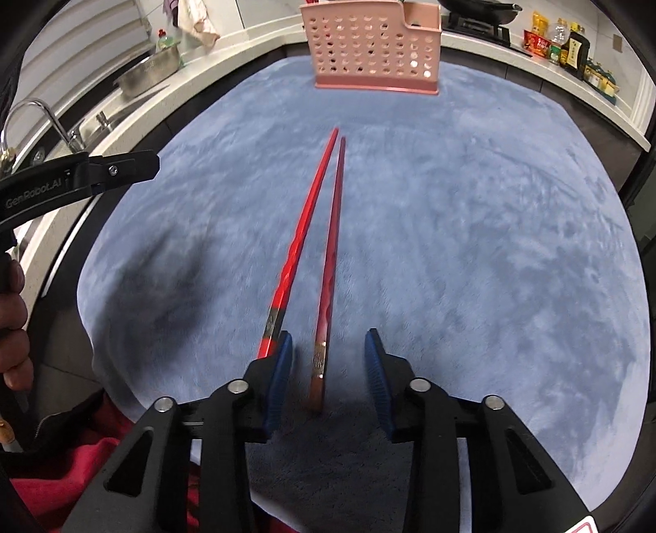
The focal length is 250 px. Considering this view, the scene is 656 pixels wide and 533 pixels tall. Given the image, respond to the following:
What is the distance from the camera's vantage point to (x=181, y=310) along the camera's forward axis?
6.62 inches

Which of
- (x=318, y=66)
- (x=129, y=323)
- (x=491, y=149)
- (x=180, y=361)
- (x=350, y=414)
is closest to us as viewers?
(x=350, y=414)

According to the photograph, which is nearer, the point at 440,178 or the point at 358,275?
the point at 358,275

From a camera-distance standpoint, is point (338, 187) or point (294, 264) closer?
point (294, 264)

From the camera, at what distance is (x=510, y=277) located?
14.1 cm

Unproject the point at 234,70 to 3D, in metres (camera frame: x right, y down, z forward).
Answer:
(-0.234, -0.503, 0.437)

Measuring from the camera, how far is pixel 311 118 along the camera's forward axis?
262 mm

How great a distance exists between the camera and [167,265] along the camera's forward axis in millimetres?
191

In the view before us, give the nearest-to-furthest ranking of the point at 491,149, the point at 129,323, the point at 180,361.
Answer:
the point at 180,361 < the point at 129,323 < the point at 491,149

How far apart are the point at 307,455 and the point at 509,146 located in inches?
13.12

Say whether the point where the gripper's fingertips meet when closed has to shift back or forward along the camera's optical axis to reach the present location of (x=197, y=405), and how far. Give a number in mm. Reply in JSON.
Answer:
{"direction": "back", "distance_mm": 58}

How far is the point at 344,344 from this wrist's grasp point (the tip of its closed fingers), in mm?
14

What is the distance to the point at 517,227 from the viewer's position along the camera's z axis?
15.8cm

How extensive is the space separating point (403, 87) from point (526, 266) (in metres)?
0.29

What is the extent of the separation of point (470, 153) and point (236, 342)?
262mm

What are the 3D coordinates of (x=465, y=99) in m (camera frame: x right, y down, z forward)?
(0.194, -0.251, 0.259)

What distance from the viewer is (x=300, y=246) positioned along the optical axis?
0.17 metres

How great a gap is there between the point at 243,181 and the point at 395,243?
0.506ft

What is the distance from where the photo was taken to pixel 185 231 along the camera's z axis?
8.09 inches

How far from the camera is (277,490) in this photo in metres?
0.10

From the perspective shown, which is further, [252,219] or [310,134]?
[310,134]

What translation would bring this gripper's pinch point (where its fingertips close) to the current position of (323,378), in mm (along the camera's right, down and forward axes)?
(-5, 20, 2)

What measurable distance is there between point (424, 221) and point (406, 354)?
0.312 feet

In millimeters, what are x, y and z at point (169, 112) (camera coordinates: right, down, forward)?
(-308, -315, 341)

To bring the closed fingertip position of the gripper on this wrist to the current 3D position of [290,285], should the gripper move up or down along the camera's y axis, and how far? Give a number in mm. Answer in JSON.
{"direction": "up", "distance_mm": 30}

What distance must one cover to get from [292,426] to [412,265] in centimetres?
12.2

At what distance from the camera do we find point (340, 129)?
24.1 centimetres
